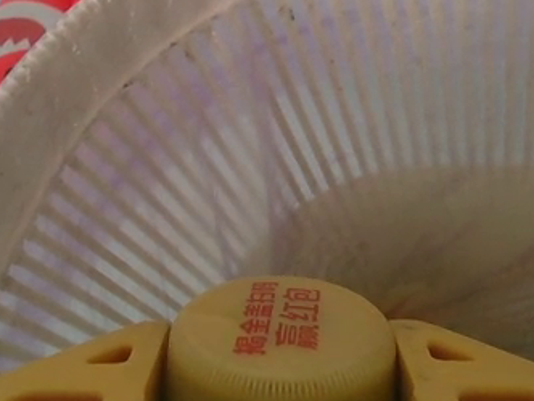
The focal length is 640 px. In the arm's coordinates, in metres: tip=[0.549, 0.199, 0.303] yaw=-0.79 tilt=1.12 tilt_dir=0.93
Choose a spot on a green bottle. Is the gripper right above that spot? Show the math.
Green bottle: pixel (279, 367)
Going straight down, the gripper lands at: (280, 355)
Gap right in the image ≈ 0.005 m
Gap up in the image ≈ -0.008 m
Image right, in the arm's axes = (cos(yaw), sin(yaw)) = (cos(-0.79), sin(-0.79)) = (0.704, -0.710)
Image up, in the arm's axes = (-sin(yaw), cos(yaw)) = (0.710, 0.704)
Move = gap right * image right + gap up * image up = 0.005 * (0.704, -0.710) + (-0.008) * (0.710, 0.704) = (-0.002, -0.009) m
Goal = tip + move = (0.549, 0.199) + (-0.002, -0.009) = (0.547, 0.190) m
Distance to move = sqrt((-0.002)^2 + (-0.009)^2) = 0.009 m
Lined up (within 0.02 m)? 0.009 < 0.02, so yes
